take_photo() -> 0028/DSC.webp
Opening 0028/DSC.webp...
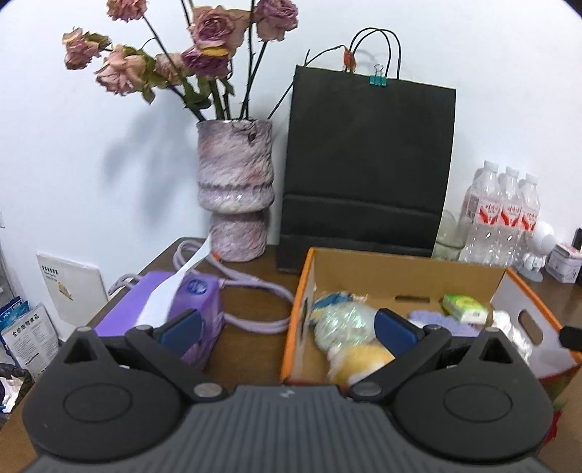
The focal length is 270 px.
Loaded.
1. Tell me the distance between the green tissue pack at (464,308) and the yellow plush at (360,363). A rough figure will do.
approx 21 centimeters
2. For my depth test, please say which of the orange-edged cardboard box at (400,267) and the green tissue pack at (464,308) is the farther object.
It's the orange-edged cardboard box.
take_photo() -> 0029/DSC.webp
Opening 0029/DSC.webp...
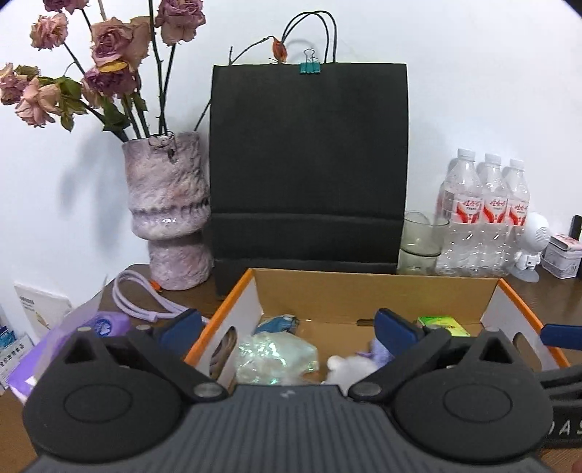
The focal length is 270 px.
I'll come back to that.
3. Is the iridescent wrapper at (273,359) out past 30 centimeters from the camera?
no
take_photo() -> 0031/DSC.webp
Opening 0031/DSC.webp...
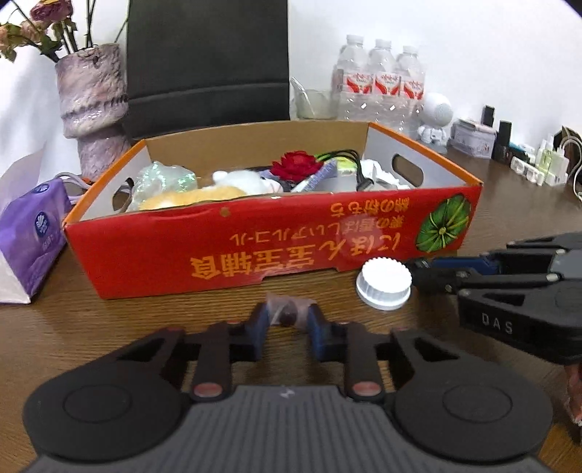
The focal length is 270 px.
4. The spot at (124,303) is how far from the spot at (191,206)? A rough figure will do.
Around 10 centimeters, point to point.
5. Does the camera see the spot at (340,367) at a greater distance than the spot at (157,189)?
no
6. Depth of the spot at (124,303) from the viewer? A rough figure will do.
18 centimeters or so.
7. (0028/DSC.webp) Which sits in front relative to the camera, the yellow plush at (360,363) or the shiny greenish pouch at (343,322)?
The yellow plush sits closer.
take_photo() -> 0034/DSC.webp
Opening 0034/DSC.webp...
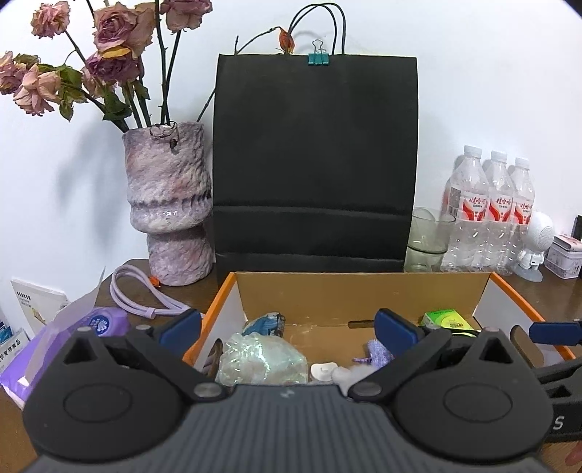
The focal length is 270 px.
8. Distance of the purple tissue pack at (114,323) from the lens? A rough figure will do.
The camera is 21 centimeters from the purple tissue pack at (114,323).
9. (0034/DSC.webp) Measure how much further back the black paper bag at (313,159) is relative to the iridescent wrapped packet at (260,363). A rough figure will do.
The black paper bag at (313,159) sits 12 centimeters further back.
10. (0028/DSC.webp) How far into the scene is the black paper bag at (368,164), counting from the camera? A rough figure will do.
It's 39 centimeters away.
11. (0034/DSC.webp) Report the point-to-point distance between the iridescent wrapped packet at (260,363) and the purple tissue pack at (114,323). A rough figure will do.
It comes to 14 centimeters.
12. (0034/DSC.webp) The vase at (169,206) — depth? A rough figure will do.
Roughly 34 centimeters.
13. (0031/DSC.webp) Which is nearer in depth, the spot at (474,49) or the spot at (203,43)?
The spot at (203,43), it seems.
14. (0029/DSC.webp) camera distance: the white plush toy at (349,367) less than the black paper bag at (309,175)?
yes
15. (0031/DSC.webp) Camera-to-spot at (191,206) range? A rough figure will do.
About 15 centimeters from the camera.
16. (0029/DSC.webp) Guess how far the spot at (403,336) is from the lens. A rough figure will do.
I'd say 11 centimeters.
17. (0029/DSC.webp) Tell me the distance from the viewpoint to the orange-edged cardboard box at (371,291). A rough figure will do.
Depth: 31 centimeters.
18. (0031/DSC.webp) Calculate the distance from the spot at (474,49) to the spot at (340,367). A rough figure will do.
Straight line: 79 centimeters.
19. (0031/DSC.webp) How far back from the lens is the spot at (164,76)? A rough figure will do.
33 centimeters.
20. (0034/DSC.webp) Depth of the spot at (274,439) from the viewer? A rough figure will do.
Somewhere near 4 centimeters.
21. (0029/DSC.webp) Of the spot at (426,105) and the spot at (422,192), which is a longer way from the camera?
That would be the spot at (422,192).
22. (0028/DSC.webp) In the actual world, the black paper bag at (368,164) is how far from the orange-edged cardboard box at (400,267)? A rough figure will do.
I'd say 16 centimeters.
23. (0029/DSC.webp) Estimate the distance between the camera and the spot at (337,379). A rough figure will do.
Its depth is about 20 centimeters.
